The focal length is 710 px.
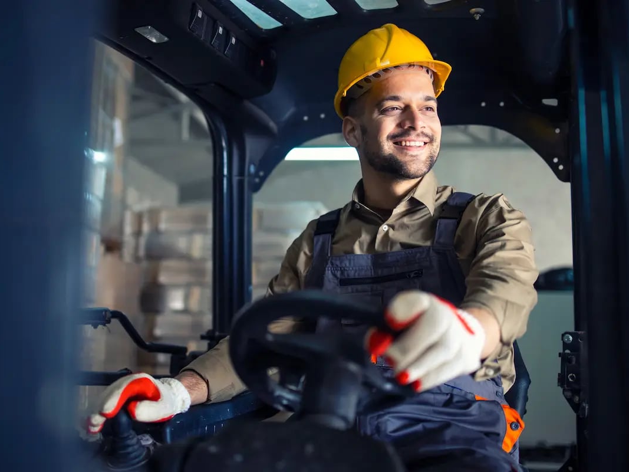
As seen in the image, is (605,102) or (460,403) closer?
(605,102)

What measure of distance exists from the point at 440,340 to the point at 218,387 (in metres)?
0.90

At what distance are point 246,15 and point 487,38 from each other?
0.77 m

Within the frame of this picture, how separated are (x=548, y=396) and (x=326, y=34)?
2986 mm

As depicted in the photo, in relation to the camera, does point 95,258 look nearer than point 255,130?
No

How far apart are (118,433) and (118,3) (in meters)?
1.10

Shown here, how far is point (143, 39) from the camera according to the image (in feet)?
6.61

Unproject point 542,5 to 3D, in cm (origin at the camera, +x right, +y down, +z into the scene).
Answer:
(62, -63, 196)

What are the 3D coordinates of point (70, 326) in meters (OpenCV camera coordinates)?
(-0.29, 0.11, 0.86)

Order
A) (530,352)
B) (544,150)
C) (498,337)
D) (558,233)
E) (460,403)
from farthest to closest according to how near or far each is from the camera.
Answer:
(558,233) > (530,352) > (544,150) > (460,403) > (498,337)

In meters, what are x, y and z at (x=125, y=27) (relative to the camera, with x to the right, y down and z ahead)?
(-0.52, -0.57, 1.94)

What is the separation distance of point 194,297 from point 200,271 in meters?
0.24

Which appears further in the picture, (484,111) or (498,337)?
(484,111)

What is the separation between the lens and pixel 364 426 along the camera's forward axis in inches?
64.0

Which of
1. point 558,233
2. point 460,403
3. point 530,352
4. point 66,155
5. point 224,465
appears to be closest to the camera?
point 66,155

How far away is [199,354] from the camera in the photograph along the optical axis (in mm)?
2726

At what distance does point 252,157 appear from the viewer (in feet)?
9.12

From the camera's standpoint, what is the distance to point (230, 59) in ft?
7.42

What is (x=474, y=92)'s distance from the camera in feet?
8.35

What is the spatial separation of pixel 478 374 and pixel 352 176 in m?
8.09

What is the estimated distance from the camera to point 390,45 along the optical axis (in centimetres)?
207

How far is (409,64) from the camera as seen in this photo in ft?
7.04

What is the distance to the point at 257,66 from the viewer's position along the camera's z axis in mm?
2426
